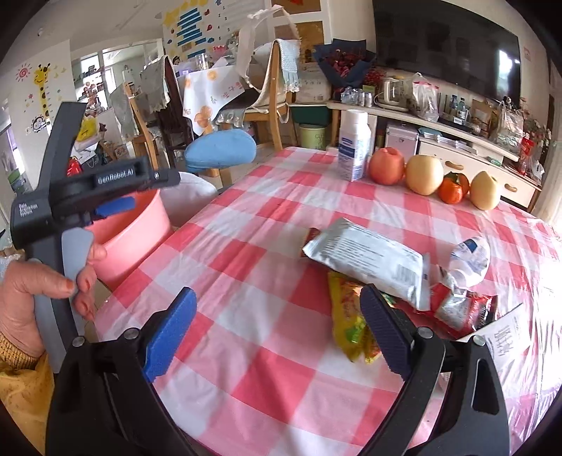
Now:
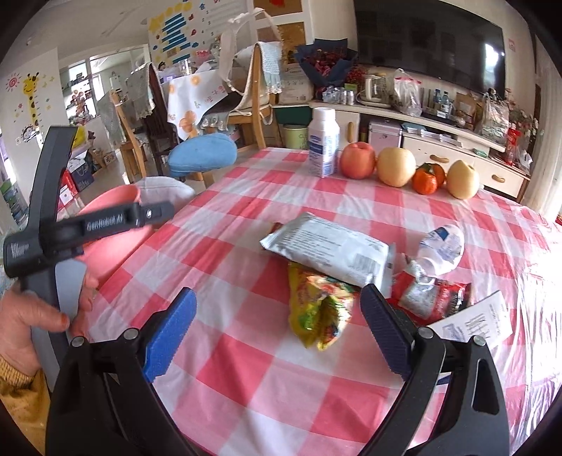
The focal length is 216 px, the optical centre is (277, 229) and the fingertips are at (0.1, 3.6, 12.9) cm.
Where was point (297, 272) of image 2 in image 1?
[338, 281]
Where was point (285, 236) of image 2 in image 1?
[327, 244]
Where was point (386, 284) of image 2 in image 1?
[424, 296]
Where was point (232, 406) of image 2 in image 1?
[273, 423]
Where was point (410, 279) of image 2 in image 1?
[446, 291]
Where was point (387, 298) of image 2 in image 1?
[426, 310]
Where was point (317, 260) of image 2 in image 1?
[361, 271]
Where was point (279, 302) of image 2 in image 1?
[320, 313]
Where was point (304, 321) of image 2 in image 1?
[351, 334]
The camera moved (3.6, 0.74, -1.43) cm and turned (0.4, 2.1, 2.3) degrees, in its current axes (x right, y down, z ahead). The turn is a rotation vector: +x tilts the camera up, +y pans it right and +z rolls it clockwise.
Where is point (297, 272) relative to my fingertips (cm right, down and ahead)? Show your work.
Match in image 1: (338, 281)
Lens distortion: too large to triangulate
Depth ≈ 22.5 cm
Right of the camera = (x − centre x) × depth ÷ focal length = (297 − 277) × 22.5 ÷ 216 = 2.1 cm
Down from the camera = (y − centre y) × depth ÷ focal length = (272 − 229) × 22.5 ÷ 216 = 4.5 cm
Offset = (right, down, depth) − fingertips = (2.1, 4.5, 22.5) − (0.1, 3.6, 12.9) = (2.0, 0.9, 9.6) cm
Would the fingertips close on that exact spot? no
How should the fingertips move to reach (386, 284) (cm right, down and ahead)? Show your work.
Match in image 1: (424, 296)
Lens distortion: too large to triangulate
Depth ≈ 19.1 cm
Right of the camera ≈ 10.8 cm
Down from the camera ≈ 5.6 cm
Offset = (right, down, depth) − fingertips = (10.8, 5.6, 19.1) − (0.1, 3.6, 12.9) = (10.7, 2.0, 6.2) cm
Would the fingertips close on that exact spot? no
